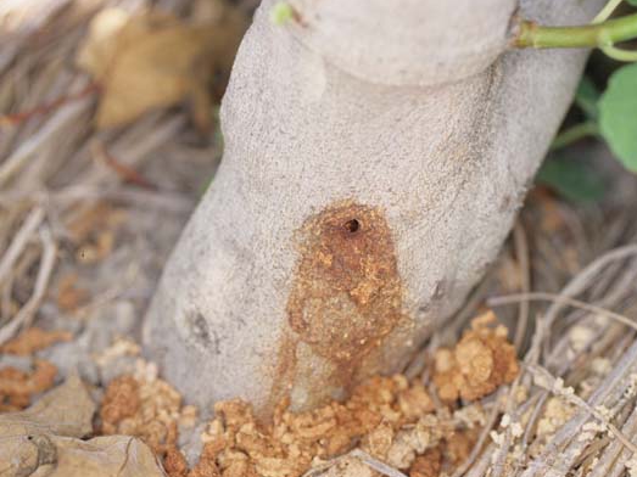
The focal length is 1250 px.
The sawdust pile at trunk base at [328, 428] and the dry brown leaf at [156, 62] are 17.8cm apart.
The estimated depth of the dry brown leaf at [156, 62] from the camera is 48.2cm.
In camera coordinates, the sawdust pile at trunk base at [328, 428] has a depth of 37.6cm.
